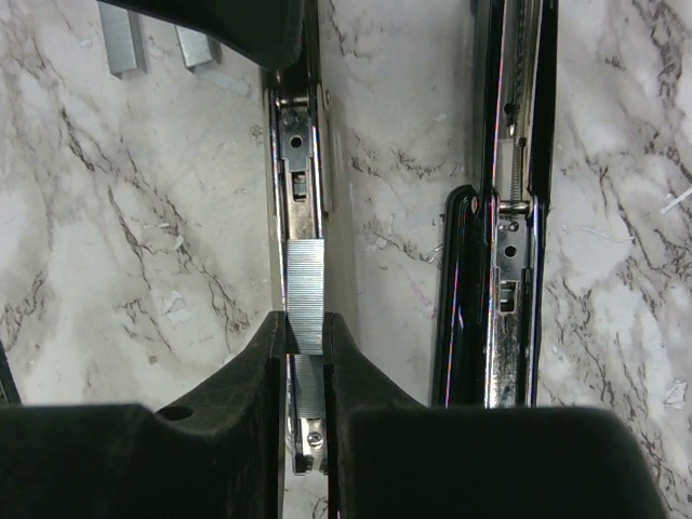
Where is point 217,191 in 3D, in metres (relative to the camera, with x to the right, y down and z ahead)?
(-0.055, -0.029, 0.197)

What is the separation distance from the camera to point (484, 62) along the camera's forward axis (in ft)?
0.546

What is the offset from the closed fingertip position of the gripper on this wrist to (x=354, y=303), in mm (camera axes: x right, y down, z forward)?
(14, -2, 45)

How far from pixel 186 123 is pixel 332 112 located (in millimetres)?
62

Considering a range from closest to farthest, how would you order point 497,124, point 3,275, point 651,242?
point 497,124, point 651,242, point 3,275

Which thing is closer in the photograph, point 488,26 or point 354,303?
point 488,26

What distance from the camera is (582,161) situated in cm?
18.5

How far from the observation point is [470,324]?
0.171 m

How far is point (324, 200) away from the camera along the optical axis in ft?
0.558

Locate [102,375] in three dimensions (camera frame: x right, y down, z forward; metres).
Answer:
(-0.111, 0.053, 0.207)

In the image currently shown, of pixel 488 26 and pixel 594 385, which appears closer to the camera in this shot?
pixel 488 26

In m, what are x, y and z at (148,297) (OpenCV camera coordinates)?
(-0.087, 0.017, 0.203)

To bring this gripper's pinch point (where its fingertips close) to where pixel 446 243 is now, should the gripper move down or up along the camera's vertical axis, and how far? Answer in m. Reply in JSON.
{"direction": "up", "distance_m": 0.026}

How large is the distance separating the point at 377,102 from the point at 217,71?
2.68 inches

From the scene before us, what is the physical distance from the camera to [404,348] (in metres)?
0.195

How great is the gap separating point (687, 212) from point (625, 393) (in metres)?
0.074

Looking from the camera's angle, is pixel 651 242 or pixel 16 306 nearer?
pixel 651 242

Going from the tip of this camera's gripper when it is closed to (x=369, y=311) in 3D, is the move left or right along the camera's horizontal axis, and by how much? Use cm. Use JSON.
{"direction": "right", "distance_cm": 2.1}

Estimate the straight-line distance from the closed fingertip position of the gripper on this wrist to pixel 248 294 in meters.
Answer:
0.059

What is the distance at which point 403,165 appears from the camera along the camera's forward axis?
0.190 m

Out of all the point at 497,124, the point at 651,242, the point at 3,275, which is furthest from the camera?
the point at 3,275

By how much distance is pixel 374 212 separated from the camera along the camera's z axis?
7.59 inches

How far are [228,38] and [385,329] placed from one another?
12.2 cm

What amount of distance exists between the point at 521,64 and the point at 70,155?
186 millimetres

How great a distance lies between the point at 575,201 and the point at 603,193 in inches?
0.43

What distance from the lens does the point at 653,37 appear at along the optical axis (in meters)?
0.180

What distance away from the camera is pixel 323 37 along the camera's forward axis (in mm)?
189
